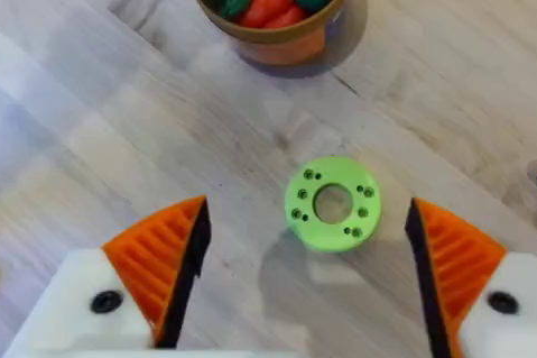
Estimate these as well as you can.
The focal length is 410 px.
Let's figure out how wide the green disc located at <332, 237> is. [cm] No need to be exact. Leave out the unit. 9
What distance separates the bucket from the camera? [cm] No need to be exact. Leave out the unit. 35
